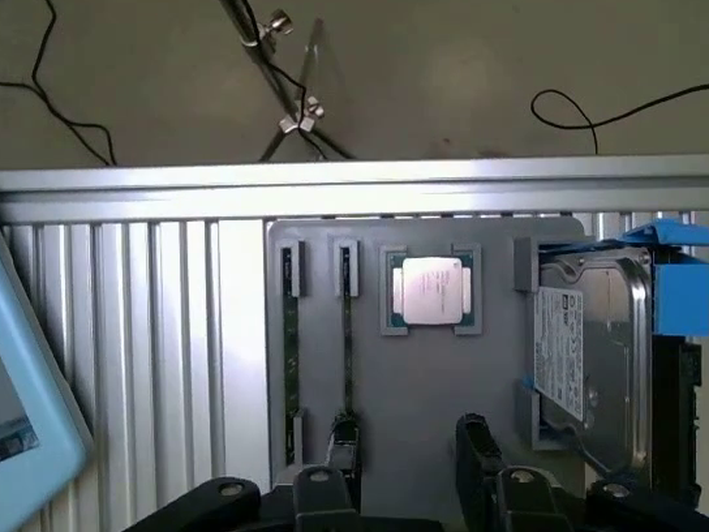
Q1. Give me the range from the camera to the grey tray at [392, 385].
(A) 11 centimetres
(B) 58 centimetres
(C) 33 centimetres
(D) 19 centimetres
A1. C

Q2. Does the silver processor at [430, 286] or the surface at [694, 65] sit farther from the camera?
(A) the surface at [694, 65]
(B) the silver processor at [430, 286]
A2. A

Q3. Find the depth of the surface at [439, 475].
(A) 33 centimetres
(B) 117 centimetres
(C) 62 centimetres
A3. A

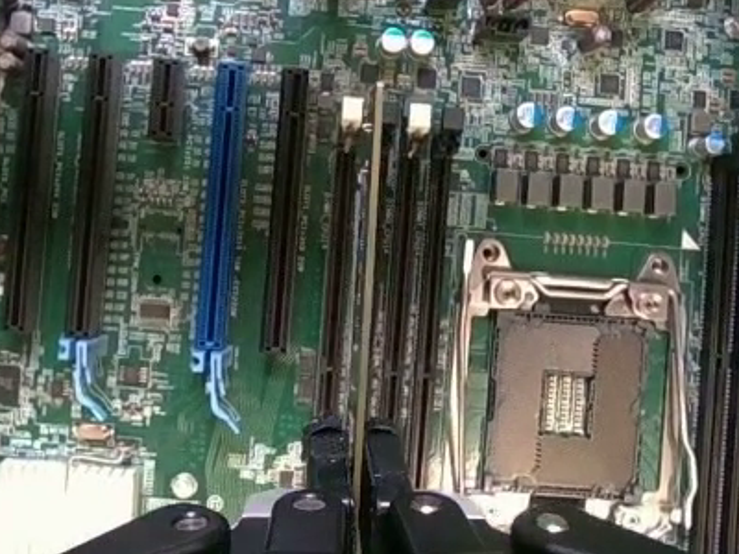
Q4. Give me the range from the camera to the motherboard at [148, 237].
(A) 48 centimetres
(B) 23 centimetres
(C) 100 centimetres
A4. B

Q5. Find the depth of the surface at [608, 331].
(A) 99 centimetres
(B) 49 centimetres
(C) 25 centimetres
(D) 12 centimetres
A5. C

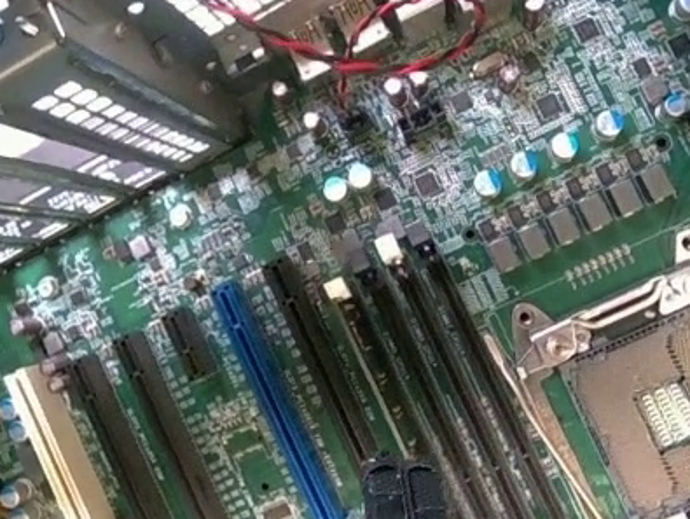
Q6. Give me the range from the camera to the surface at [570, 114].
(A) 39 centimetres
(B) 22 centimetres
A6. B

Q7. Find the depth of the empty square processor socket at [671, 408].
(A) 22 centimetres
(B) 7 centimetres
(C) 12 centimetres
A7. A

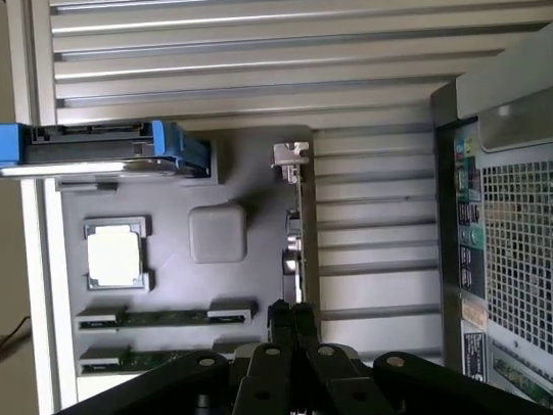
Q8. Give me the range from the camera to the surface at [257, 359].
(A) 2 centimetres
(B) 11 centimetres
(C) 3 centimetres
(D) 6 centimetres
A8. B

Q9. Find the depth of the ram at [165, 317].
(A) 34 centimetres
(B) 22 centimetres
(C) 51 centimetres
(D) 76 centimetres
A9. A

